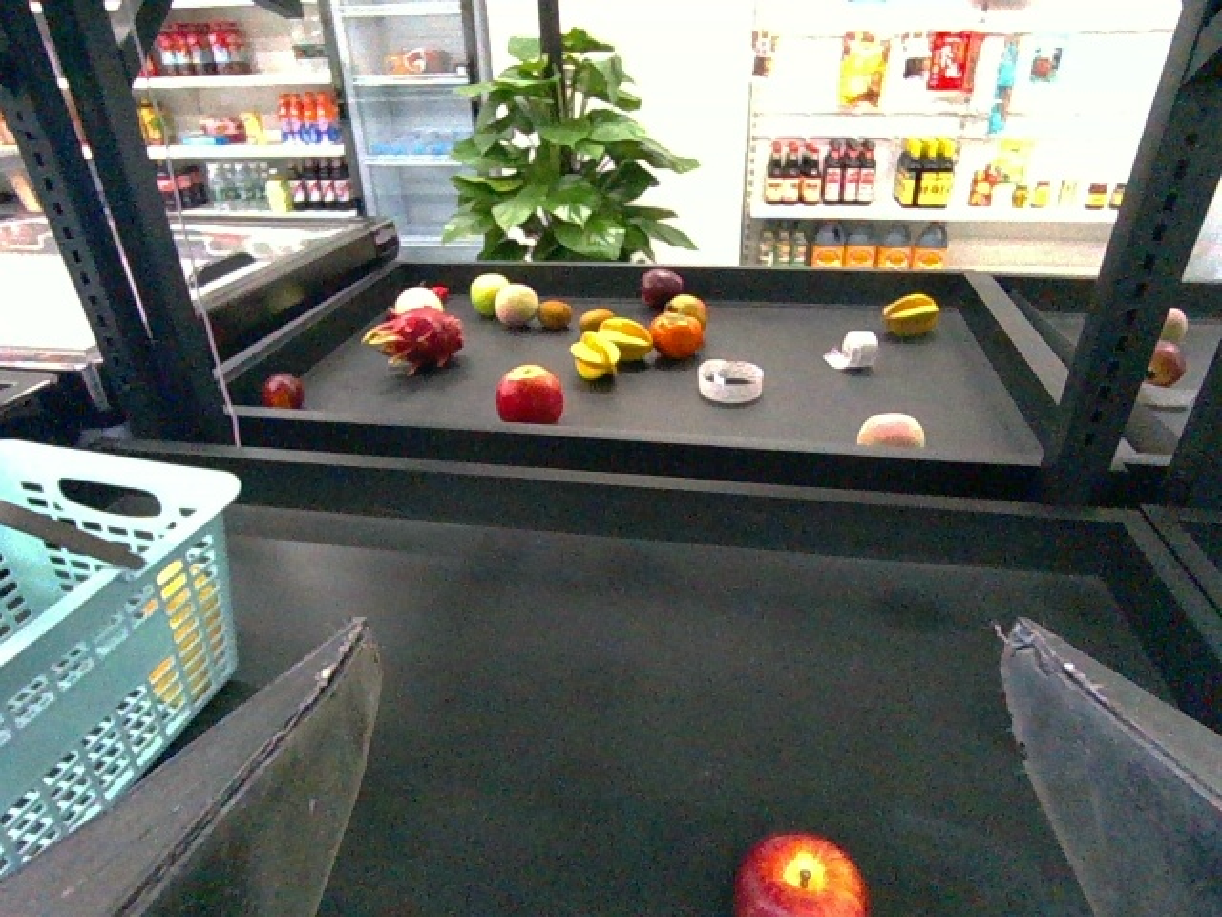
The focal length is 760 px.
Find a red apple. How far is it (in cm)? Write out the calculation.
Pixel: (795, 874)
Edge pixels: (737, 875), (860, 875)
Size in pixels = 860 - 737 = 123 px
Real size ~ 7.3 cm
Depth = focal length * real size / size in pixels = 760 * 7.3 / 123 = 45.1 cm
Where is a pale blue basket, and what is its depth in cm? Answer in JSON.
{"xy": [117, 654], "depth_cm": 50.8}
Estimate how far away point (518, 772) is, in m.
0.586
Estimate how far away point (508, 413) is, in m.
1.075
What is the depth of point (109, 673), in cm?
50.4
